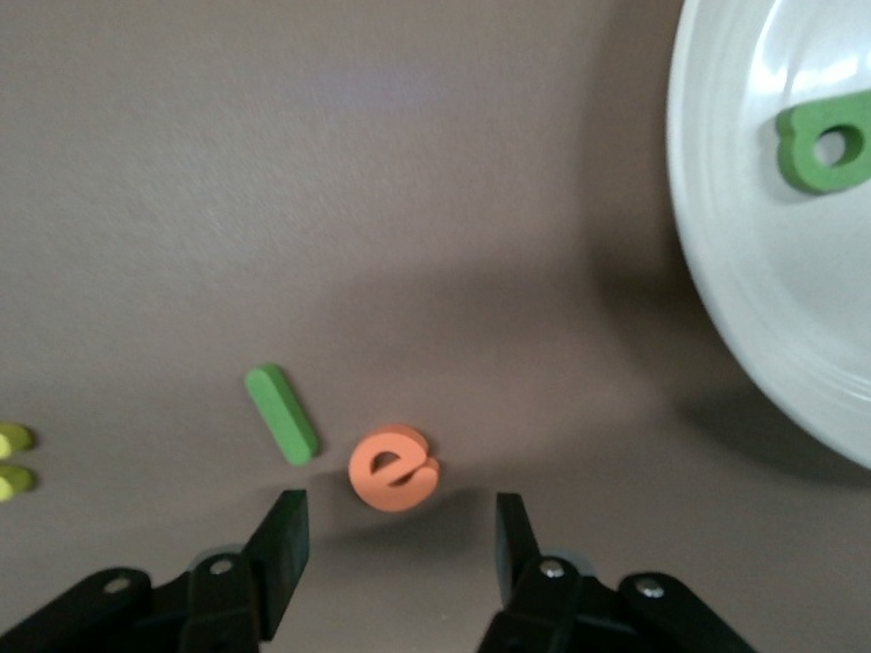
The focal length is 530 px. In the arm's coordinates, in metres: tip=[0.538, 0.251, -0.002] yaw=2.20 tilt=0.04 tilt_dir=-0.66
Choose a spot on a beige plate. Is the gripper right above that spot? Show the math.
Beige plate: at (735, 272)
Spot straight below the gripper: (406, 510)
Error right in the picture ≈ 0.094 m
Error up in the picture ≈ 0.076 m
Picture right, in the arm's axes = (cos(yaw), sin(yaw)) = (cos(2.20), sin(2.20)) = (-0.589, 0.808)
Picture up, in the arm's axes = (-sin(yaw), cos(yaw)) = (-0.808, -0.589)
Move = error right * picture right + error up * picture up = 0.094 * (-0.589, 0.808) + 0.076 * (-0.808, -0.589) = (-0.117, 0.031) m
New position = tip + move = (0.538, 0.251) + (-0.117, 0.031) = (0.421, 0.282) m
Length of the move = sqrt((-0.117)^2 + 0.031^2) = 0.121 m
Lined up (within 0.02 m)? 0.121 >= 0.02, so no
